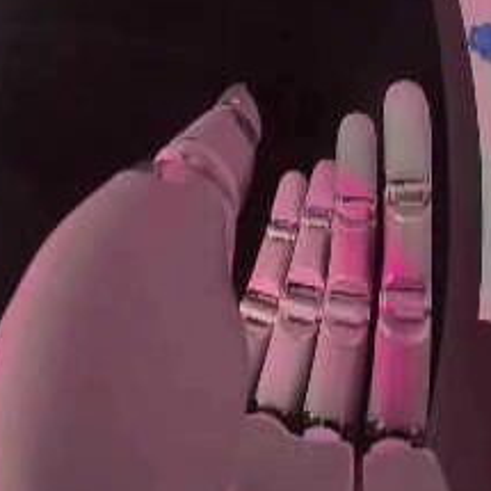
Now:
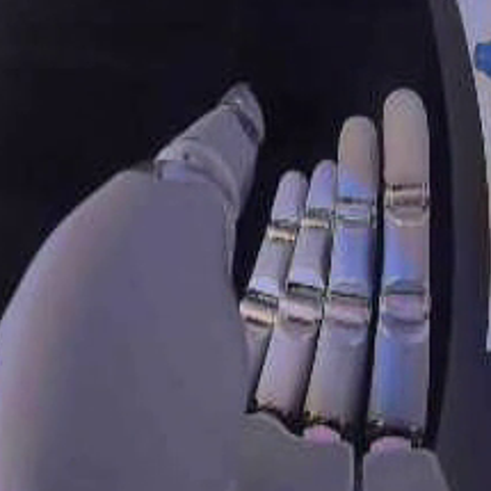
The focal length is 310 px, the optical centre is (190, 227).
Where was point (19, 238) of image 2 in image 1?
[25, 216]
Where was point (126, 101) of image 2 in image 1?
[132, 80]
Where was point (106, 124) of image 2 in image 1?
[111, 103]
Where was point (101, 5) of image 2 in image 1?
out of view
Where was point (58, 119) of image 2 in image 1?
[63, 98]
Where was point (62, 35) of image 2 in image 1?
[68, 15]
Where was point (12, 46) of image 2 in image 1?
[17, 27]
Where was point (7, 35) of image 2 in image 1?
[12, 16]
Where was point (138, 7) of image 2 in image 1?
out of view
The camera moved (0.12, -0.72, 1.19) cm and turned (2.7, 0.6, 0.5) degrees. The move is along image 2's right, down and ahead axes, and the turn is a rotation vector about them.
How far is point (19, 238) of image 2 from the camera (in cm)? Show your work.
Match in image 1: (25, 216)
Lens distortion: too large to triangulate
Depth ~ 66.8 cm
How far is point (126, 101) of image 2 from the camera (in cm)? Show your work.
Match in image 1: (132, 80)
Lens distortion: too large to triangulate
Depth ~ 59.9 cm
